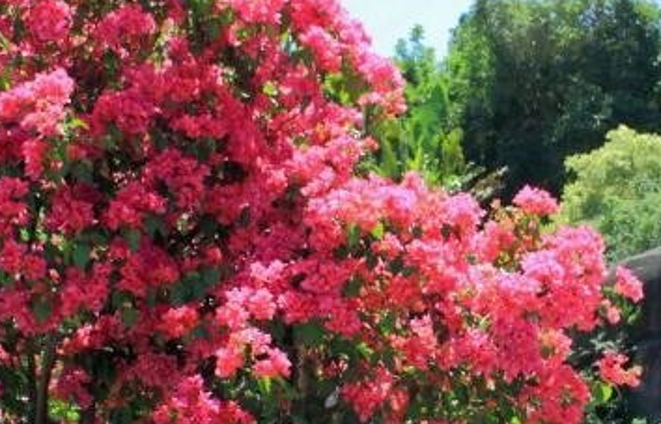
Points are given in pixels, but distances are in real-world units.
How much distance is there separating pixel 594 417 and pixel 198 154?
1466cm

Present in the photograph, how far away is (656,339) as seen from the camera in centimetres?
2068

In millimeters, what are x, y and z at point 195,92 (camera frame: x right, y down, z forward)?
(-552, -489, 6043)

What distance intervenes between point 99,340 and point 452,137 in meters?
5.96

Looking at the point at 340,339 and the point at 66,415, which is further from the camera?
the point at 66,415

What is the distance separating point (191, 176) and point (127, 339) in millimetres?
804

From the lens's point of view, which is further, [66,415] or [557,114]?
[557,114]

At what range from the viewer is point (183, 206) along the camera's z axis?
6010 millimetres

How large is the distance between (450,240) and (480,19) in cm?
3722

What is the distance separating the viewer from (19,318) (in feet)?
19.2

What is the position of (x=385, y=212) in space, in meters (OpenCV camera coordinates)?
(0.22, 0.00, 5.78)

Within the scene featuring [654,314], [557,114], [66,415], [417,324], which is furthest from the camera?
[557,114]

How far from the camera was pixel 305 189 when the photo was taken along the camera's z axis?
19.6ft

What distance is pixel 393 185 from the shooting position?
601 centimetres

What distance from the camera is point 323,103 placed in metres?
6.56

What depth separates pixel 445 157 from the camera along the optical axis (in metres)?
12.3

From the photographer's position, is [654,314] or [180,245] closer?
[180,245]

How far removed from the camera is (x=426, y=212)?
5891 millimetres

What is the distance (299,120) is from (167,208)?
76cm

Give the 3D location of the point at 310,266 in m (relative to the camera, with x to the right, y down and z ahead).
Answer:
(-0.08, 0.21, 5.74)

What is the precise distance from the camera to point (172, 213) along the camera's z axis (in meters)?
6.06

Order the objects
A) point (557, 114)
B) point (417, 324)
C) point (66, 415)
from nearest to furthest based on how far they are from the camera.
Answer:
1. point (417, 324)
2. point (66, 415)
3. point (557, 114)

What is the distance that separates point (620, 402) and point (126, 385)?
1505 centimetres
